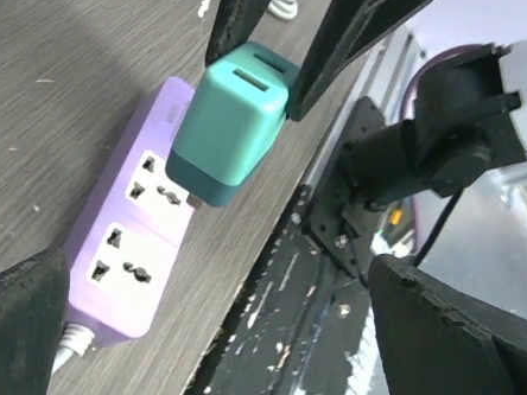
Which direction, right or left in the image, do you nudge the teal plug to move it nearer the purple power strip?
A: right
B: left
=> B: left
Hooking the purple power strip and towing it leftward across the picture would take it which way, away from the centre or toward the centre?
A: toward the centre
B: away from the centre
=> B: away from the centre
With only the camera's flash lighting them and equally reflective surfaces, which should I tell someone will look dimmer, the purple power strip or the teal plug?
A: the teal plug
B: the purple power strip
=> B: the purple power strip
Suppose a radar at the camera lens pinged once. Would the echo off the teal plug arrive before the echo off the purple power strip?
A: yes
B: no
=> A: yes
